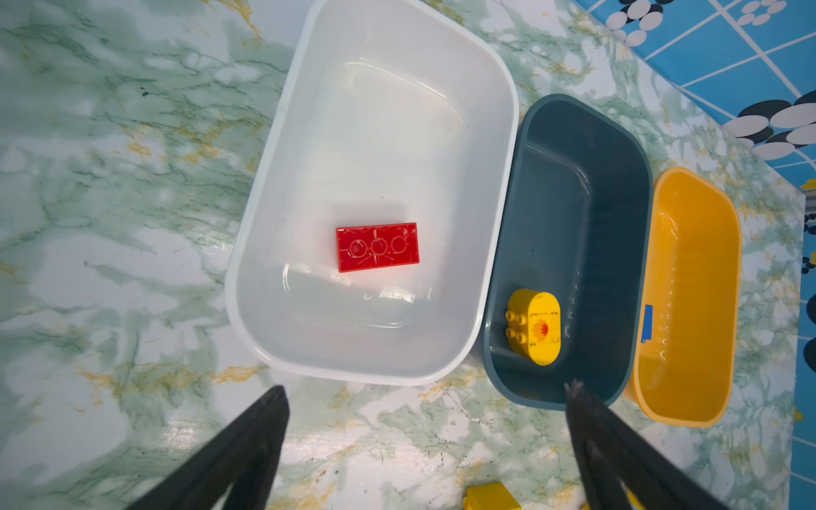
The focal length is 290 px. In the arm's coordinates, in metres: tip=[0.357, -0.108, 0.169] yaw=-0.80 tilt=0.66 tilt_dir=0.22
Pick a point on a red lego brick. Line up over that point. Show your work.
Red lego brick: pixel (381, 245)
Spot straight below the gripper: (352, 318)
Error right in the picture ~ 0.018 m
Error up in the picture ~ 0.056 m
Picture right, in the arm's axes = (cos(yaw), sin(yaw)) = (cos(-0.80), sin(-0.80)) = (0.697, -0.717)
Picture up, in the arm's axes = (-sin(yaw), cos(yaw)) = (0.717, 0.697)
Move = error right * picture right + error up * picture up = 0.018 * (0.697, -0.717) + 0.056 * (0.717, 0.697) = (0.053, 0.026) m
Target = tip + move = (0.357, -0.108) + (0.053, 0.026) = (0.410, -0.082) m
Length of the move = sqrt(0.053**2 + 0.026**2) = 0.059 m
Lined up already (within 0.02 m)? 0.059 >= 0.02, so no
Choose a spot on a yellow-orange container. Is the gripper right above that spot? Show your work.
Yellow-orange container: pixel (681, 379)
Spot straight below the gripper: (352, 318)
Error right in the picture ~ 0.387 m
Error up in the picture ~ -0.091 m
Picture right, in the arm's axes = (cos(yaw), sin(yaw)) = (cos(-0.80), sin(-0.80)) = (0.697, -0.717)
Picture up, in the arm's axes = (-sin(yaw), cos(yaw)) = (0.717, 0.697)
Move = error right * picture right + error up * picture up = 0.387 * (0.697, -0.717) + (-0.091) * (0.717, 0.697) = (0.204, -0.341) m
Target = tip + move = (0.357, -0.108) + (0.204, -0.341) = (0.561, -0.449) m
Length of the move = sqrt(0.204**2 + (-0.341)**2) = 0.397 m
Lined up (within 0.02 m)? 0.397 >= 0.02, so no
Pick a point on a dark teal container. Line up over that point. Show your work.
Dark teal container: pixel (573, 234)
Spot straight below the gripper: (352, 318)
Error right in the picture ~ 0.244 m
Error up in the picture ~ 0.072 m
Picture right, in the arm's axes = (cos(yaw), sin(yaw)) = (cos(-0.80), sin(-0.80)) = (0.697, -0.717)
Picture up, in the arm's axes = (-sin(yaw), cos(yaw)) = (0.717, 0.697)
Move = error right * picture right + error up * picture up = 0.244 * (0.697, -0.717) + 0.072 * (0.717, 0.697) = (0.222, -0.125) m
Target = tip + move = (0.357, -0.108) + (0.222, -0.125) = (0.579, -0.233) m
Length of the move = sqrt(0.222**2 + (-0.125)**2) = 0.255 m
Lined up already (within 0.02 m)? 0.255 >= 0.02, so no
